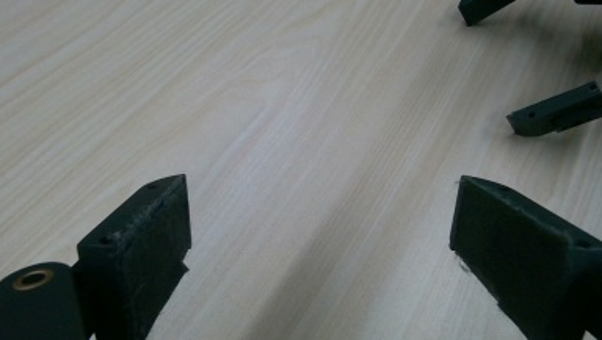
Give me the direct distance from point <400, 28> to point <471, 91>. In metres, please. Tell me briefly.

0.068 meters or so.

what is distance of point <380, 301> to the camera
In metres, please. Tell me briefly.

It's roughly 0.158 meters from the lens.

Please identify which of point <82, 108> and point <289, 8> is nearest the camera. Tell me briefly.

point <82, 108>

From the camera's point of view, is point <303, 165> or point <400, 28> farther away? Tell me briefly.

Point <400, 28>, it's more distant.

distance camera point <471, 91>
In metres, please. Tell me briefly.

Around 0.222 meters.

Depth estimate for point <297, 60>, please. In metres, please. Tell me briefly.

I'd estimate 0.225 meters.

How much distance lies between point <380, 301> and point <303, 165>, point to point (metres)? Tell me briefly.

About 0.079 meters, straight-line.

